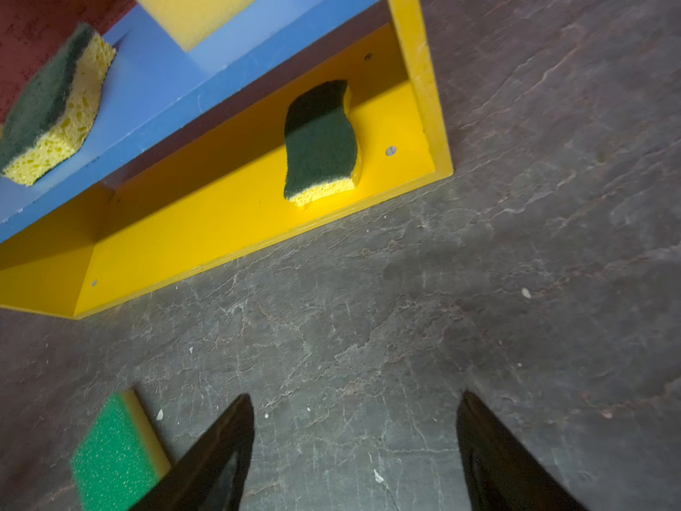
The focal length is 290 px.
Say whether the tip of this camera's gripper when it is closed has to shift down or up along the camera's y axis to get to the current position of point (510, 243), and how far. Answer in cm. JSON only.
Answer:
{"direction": "up", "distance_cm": 5.7}

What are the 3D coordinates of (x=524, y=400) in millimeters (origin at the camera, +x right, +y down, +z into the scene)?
(102, 75, 157)

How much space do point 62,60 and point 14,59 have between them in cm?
44.5

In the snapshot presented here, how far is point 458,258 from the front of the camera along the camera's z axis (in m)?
0.200

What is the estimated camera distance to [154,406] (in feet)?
0.938

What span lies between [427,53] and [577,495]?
0.214m

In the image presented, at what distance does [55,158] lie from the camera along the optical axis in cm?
20.0

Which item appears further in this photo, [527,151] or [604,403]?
[527,151]

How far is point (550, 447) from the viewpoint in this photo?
146 millimetres

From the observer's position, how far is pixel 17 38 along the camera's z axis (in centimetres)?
44.5

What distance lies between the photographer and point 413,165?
0.750 ft

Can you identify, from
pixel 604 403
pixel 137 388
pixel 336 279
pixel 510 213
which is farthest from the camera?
pixel 137 388

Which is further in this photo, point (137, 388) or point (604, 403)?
point (137, 388)

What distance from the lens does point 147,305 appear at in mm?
348

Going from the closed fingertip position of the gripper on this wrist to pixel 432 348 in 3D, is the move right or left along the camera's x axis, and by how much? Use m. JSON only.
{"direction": "right", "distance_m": 0.057}

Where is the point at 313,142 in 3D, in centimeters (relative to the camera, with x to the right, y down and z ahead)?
(-2.3, -9.4, 25.4)

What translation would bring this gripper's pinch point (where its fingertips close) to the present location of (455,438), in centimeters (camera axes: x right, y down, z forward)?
(6.3, 5.0, 7.0)

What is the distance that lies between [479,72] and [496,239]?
0.492 ft

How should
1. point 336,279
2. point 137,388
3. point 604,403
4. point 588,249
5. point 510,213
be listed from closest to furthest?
point 604,403 < point 588,249 < point 510,213 < point 336,279 < point 137,388

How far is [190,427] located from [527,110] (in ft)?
1.216

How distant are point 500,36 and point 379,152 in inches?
5.77

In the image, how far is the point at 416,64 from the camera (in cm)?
14.5

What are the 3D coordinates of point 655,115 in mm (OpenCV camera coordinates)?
(200, -83, 172)

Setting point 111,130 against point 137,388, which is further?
point 137,388

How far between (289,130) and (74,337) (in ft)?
1.288

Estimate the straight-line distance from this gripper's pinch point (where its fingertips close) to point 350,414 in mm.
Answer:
115

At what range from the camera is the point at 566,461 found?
14.1cm
